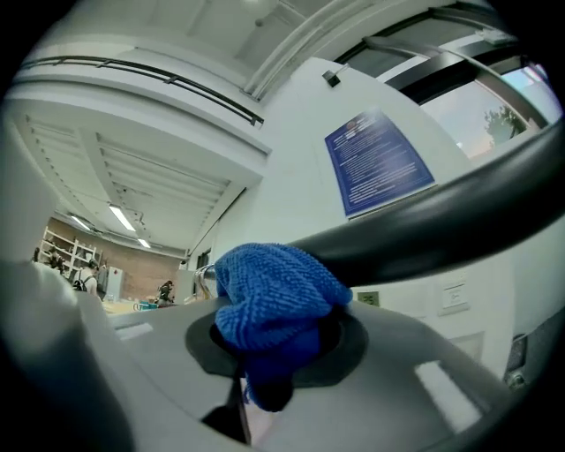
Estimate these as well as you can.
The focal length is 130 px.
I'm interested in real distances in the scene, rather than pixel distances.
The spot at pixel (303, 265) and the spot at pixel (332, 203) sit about 48 centimetres from each other.
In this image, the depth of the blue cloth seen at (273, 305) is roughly 6 centimetres.
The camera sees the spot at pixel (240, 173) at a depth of 108 centimetres.
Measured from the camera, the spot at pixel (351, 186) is 45 centimetres away.
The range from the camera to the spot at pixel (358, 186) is 42 centimetres.
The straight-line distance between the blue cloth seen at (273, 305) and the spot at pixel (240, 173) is 118 centimetres.
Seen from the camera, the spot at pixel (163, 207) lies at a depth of 186 centimetres.
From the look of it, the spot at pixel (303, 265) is 7 centimetres from the camera.
